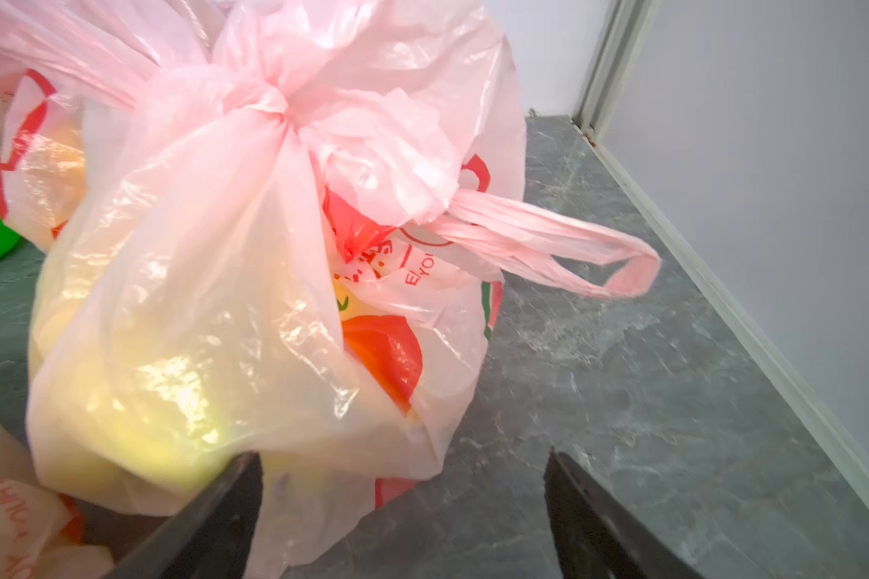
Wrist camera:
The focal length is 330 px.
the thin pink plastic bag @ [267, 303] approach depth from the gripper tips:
1.3cm.
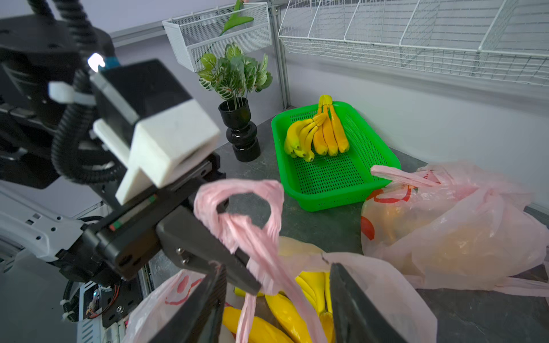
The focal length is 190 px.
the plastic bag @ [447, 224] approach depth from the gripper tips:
14.3cm.
